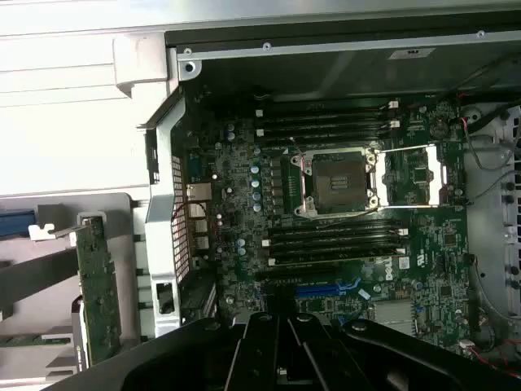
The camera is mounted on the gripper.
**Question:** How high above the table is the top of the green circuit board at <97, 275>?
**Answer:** 0.080 metres

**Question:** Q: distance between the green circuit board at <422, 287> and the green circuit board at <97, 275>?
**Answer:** 0.347 metres

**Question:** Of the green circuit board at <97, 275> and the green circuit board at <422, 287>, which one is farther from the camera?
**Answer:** the green circuit board at <422, 287>

